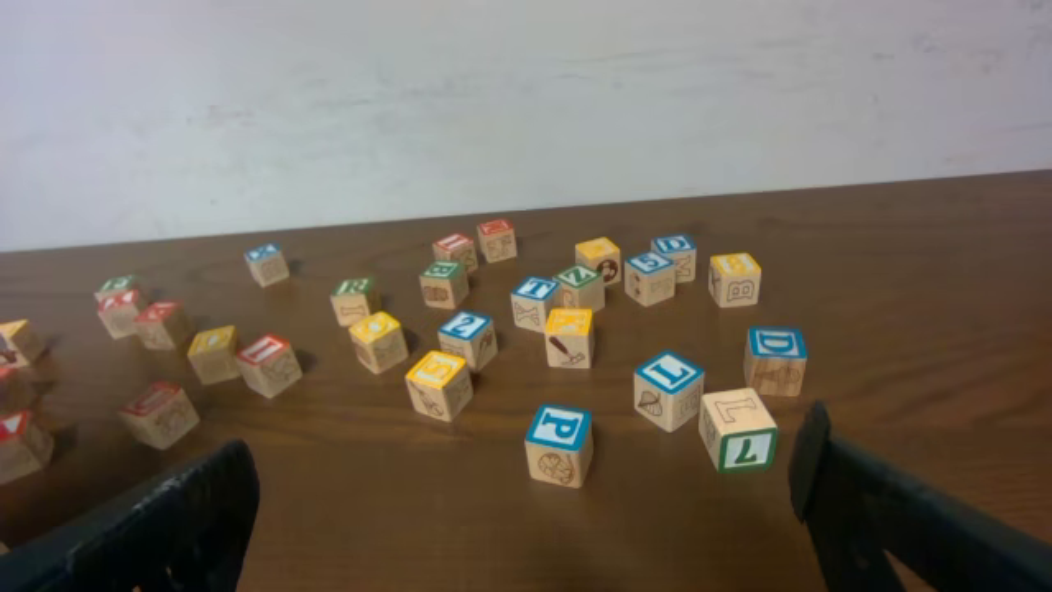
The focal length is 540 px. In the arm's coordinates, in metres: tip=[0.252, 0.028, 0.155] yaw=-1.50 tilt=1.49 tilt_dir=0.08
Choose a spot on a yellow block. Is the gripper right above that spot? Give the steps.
Yellow block: at (382, 323)
Spot straight below the gripper: below the image
Gap right in the image ≈ -0.123 m
Gap up in the image ≈ 0.267 m
Image right, in the arm's axes = (cos(yaw), sin(yaw)) = (cos(-1.50), sin(-1.50)) = (0.071, -0.997)
Image up, in the arm's axes = (-sin(yaw), cos(yaw)) = (0.997, 0.071)
Move = gap right × image right + gap up × image up = -0.123 × (0.071, -0.997) + 0.267 × (0.997, 0.071) = (0.257, 0.142) m
Goal = tip + move = (0.252, 0.028) + (0.257, 0.142) = (0.509, 0.170) m
Distance to move = √(0.257² + 0.142²) = 0.294 m
Lined up (within 0.02 m)? 0.294 ≥ 0.02, so no
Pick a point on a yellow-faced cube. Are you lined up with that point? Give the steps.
Yellow-faced cube: at (439, 377)
Spot straight below the gripper: below the image
Gap right in the image ≈ -0.072 m
Gap up in the image ≈ 0.201 m
Image right, in the arm's axes = (cos(yaw), sin(yaw)) = (cos(-1.50), sin(-1.50)) = (0.071, -0.997)
Image up, in the arm's axes = (-sin(yaw), cos(yaw)) = (0.997, 0.071)
Move = gap right × image right + gap up × image up = -0.072 × (0.071, -0.997) + 0.201 × (0.997, 0.071) = (0.195, 0.086) m
Goal = tip + move = (0.252, 0.028) + (0.195, 0.086) = (0.447, 0.114) m
Distance to move = √(0.195² + 0.086²) = 0.213 m
Lined up (within 0.02 m)? 0.213 ≥ 0.02, so no
